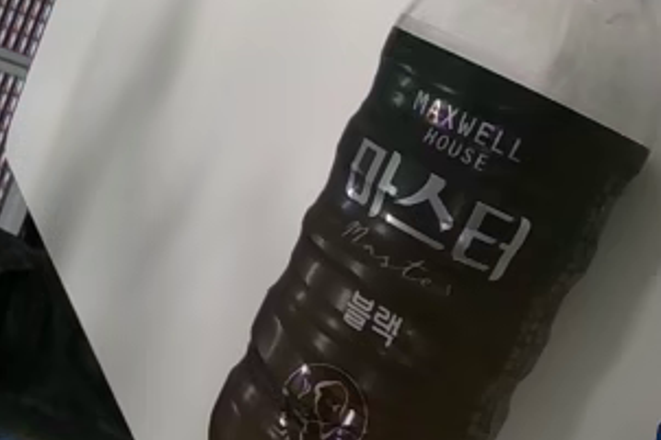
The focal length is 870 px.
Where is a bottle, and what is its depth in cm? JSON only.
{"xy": [489, 149], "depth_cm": 18.4}
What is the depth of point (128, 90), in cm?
58.5
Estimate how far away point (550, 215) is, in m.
0.189
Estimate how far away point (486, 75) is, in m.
0.185
